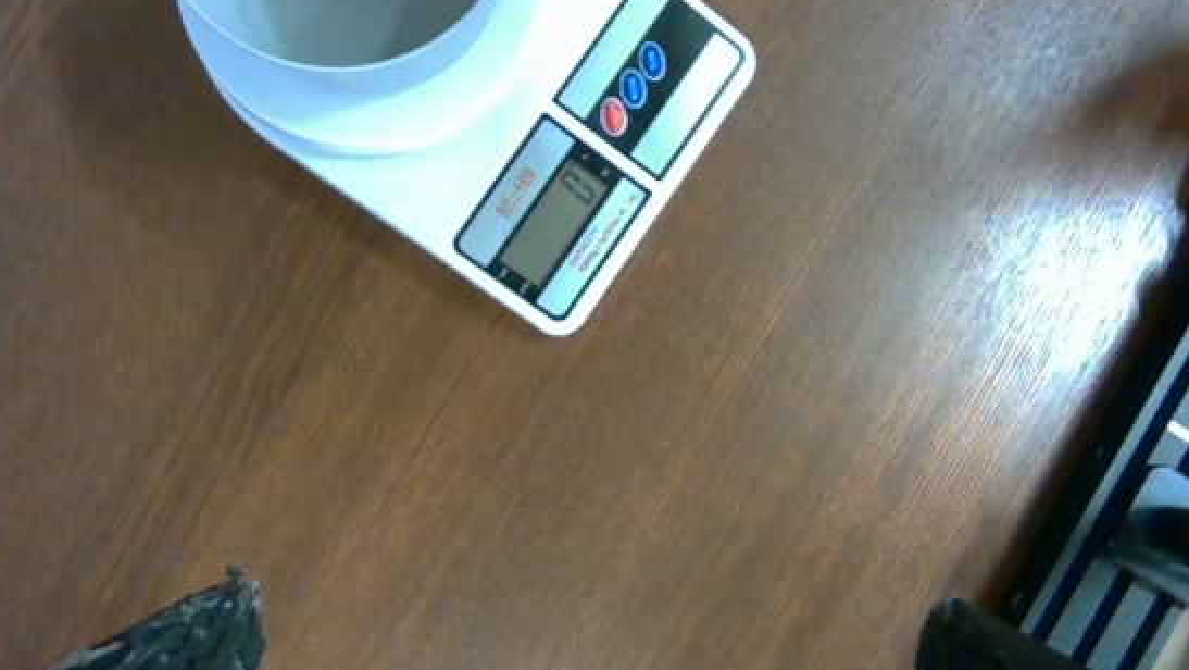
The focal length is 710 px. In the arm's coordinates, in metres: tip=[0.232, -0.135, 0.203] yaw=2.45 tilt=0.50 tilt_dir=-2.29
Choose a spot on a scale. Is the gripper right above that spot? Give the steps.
Scale: at (516, 138)
Spot straight below the gripper: (590, 478)
Offset right in the image ≈ -0.032 m
Offset up in the image ≈ 0.141 m
Image right, in the arm's axes = (cos(yaw), sin(yaw)) = (cos(2.45), sin(2.45)) = (-0.770, 0.638)
Image up, in the arm's axes = (-sin(yaw), cos(yaw)) = (-0.638, -0.770)
Move = offset right · image right + offset up · image up = -0.032 · (-0.770, 0.638) + 0.141 · (-0.638, -0.770) = (-0.065, -0.129) m
New position = tip + move = (0.232, -0.135) + (-0.065, -0.129) = (0.167, -0.264) m
Distance to move = √((-0.065)² + (-0.129)²) = 0.144 m
Lined up (within 0.02 m)? 0.144 ≥ 0.02, so no
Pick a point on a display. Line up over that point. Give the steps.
Display: at (579, 188)
Spot straight below the gripper: (590, 478)
Offset right in the image ≈ -0.006 m
Offset up in the image ≈ 0.122 m
Image right, in the arm's axes = (cos(yaw), sin(yaw)) = (cos(2.45), sin(2.45)) = (-0.770, 0.638)
Image up, in the arm's axes = (-sin(yaw), cos(yaw)) = (-0.638, -0.770)
Move = offset right · image right + offset up · image up = -0.006 · (-0.770, 0.638) + 0.122 · (-0.638, -0.770) = (-0.073, -0.098) m
New position = tip + move = (0.232, -0.135) + (-0.073, -0.098) = (0.159, -0.233) m
Distance to move = √((-0.073)² + (-0.098)²) = 0.122 m
Lined up before moving (within 0.02 m)? 0.122 ≥ 0.02, so no
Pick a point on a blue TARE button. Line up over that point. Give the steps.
Blue TARE button: at (651, 53)
Spot straight below the gripper: (590, 478)
Offset right in the image ≈ 0.024 m
Offset up in the image ≈ 0.180 m
Image right, in the arm's axes = (cos(yaw), sin(yaw)) = (cos(2.45), sin(2.45)) = (-0.770, 0.638)
Image up, in the arm's axes = (-sin(yaw), cos(yaw)) = (-0.638, -0.770)
Move = offset right · image right + offset up · image up = 0.024 · (-0.770, 0.638) + 0.180 · (-0.638, -0.770) = (-0.133, -0.123) m
New position = tip + move = (0.232, -0.135) + (-0.133, -0.123) = (0.099, -0.258) m
Distance to move = √((-0.133)² + (-0.123)²) = 0.181 m
Lined up before moving (within 0.02 m)? 0.181 ≥ 0.02, so no
